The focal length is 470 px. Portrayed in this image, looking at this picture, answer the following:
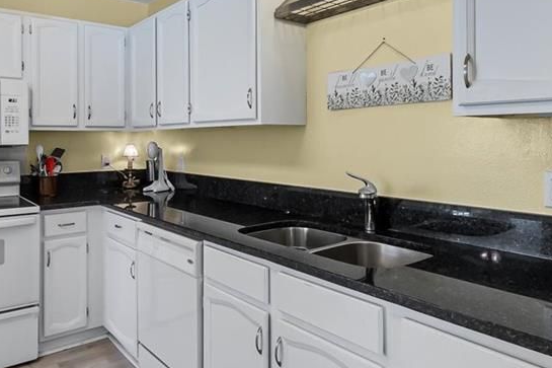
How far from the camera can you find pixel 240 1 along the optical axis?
225cm

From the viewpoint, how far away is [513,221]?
66.6 inches

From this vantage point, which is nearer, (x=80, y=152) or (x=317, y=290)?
(x=317, y=290)

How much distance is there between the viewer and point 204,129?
10.5 feet

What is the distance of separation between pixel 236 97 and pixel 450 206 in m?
1.12

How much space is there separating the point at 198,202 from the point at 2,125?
4.31 feet

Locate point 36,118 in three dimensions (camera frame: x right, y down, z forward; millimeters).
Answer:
(-1636, -453, 3050)

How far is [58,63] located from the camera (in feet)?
10.2

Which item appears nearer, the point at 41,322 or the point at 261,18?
the point at 261,18

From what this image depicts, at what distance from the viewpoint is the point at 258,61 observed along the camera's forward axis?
2213 millimetres

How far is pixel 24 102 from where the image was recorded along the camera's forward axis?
286 centimetres

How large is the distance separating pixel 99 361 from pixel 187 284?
3.79 ft

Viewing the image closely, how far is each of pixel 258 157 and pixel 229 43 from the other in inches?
29.0

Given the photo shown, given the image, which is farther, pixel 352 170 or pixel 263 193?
pixel 263 193

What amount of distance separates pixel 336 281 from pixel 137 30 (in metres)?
2.59

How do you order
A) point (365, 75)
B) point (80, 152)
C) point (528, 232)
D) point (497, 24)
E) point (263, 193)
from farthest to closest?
1. point (80, 152)
2. point (263, 193)
3. point (365, 75)
4. point (528, 232)
5. point (497, 24)

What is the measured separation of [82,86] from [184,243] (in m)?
1.81

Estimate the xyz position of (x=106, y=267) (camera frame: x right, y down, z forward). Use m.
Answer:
(-1.08, 0.52, 2.97)

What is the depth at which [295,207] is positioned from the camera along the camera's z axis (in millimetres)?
2532

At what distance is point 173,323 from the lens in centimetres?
224

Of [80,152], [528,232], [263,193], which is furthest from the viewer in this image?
[80,152]

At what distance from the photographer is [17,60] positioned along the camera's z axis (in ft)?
9.61

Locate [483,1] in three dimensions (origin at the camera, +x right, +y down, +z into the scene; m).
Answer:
(0.60, -0.53, 1.35)
